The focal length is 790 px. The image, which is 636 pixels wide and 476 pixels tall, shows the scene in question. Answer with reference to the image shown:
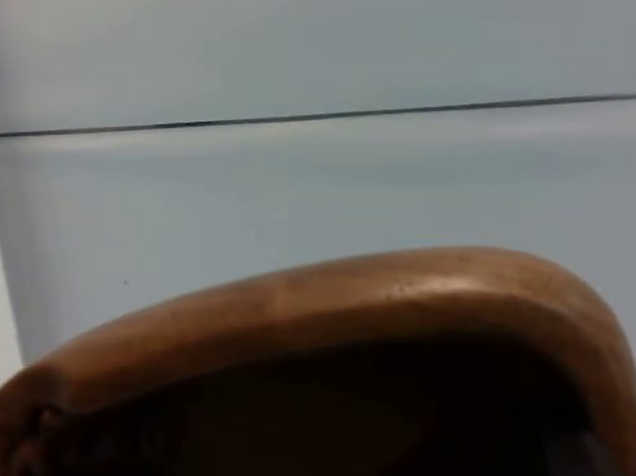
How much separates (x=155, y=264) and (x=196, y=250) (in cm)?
3.6

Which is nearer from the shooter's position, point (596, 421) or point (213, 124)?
point (596, 421)

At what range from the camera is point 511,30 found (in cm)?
43.3

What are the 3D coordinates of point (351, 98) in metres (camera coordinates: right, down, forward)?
(0.020, -0.082, 0.470)

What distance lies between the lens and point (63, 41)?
1.710 ft

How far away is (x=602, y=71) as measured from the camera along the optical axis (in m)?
0.43

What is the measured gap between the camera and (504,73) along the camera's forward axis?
0.44 metres

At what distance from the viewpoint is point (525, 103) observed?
1.467 feet

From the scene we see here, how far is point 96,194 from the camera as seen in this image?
0.55 meters

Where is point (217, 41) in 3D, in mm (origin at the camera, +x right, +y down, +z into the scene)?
(-61, -121, 486)

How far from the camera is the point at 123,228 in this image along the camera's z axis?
21.65 inches

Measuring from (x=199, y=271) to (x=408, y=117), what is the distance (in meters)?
0.18

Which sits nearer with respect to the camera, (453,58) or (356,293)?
(356,293)

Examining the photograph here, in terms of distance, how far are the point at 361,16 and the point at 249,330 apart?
1.280 feet

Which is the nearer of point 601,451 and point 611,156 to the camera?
point 601,451

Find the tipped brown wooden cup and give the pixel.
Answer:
[316, 391]

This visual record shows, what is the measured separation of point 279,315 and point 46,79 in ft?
1.62

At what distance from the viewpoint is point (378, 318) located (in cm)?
8.8
